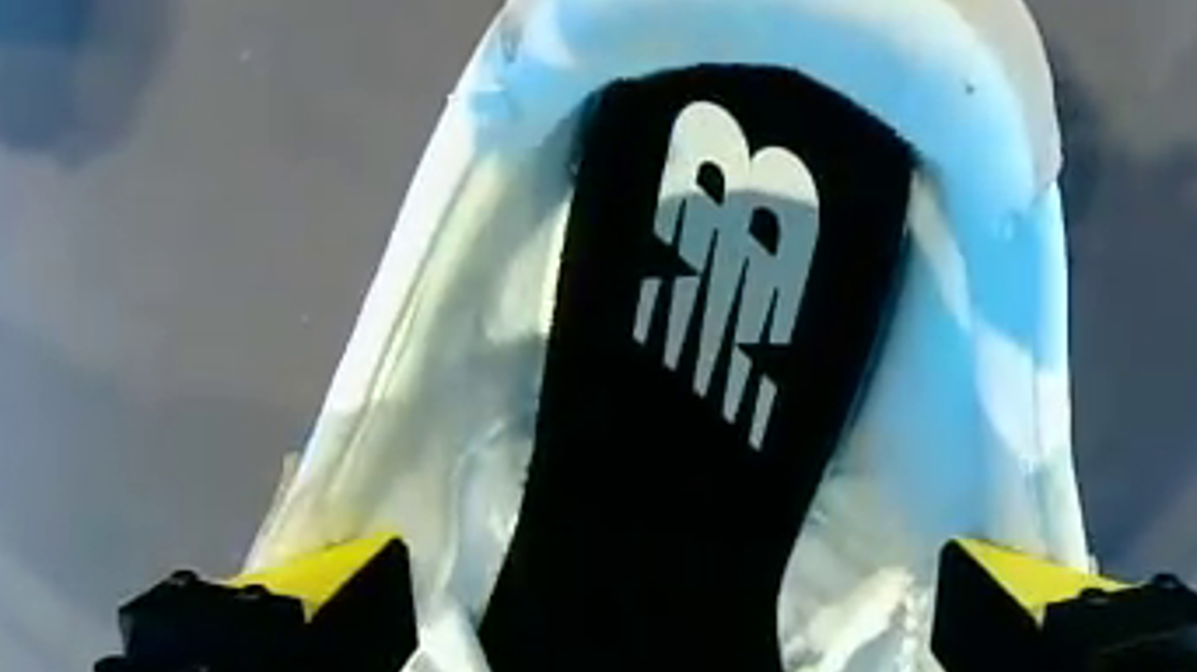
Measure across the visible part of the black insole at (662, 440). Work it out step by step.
Physical size: about 5.3 cm
Edges: (541, 418), (823, 471)
Size in the image = sqrt((823 - 541)^2 + (471 - 418)^2) = 287 px
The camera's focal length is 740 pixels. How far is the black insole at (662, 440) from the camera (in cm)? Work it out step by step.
Distance = focal length * physical size / size in the image = 740 * 5.3 / 287 = 13.7 cm
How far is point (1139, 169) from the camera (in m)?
0.16
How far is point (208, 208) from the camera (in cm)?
17.1
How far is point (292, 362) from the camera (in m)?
0.18
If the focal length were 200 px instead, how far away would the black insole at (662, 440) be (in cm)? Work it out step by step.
Distance = focal length * physical size / size in the image = 200 * 5.3 / 287 = 3.7 cm
